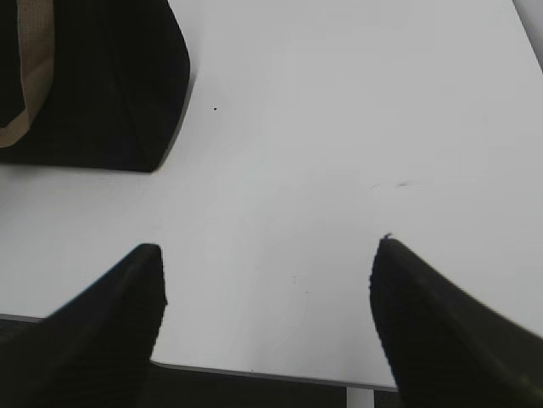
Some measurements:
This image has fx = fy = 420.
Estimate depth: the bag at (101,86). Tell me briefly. The bag at (101,86) sits about 34.8 centimeters away.
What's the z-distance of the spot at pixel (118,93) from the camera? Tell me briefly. 35.2 centimeters, roughly.
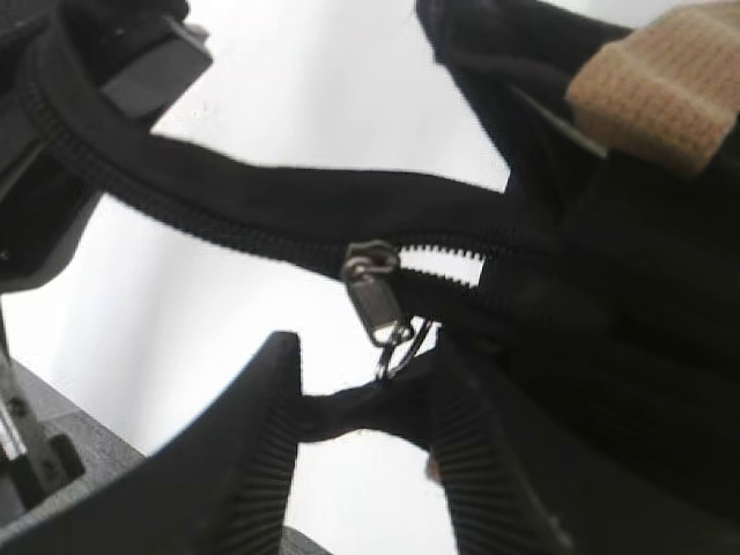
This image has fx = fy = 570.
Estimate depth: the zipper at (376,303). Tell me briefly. The zipper at (376,303) sits about 11.4 centimeters away.
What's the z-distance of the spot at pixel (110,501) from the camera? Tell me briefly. 6.4 centimeters, roughly.
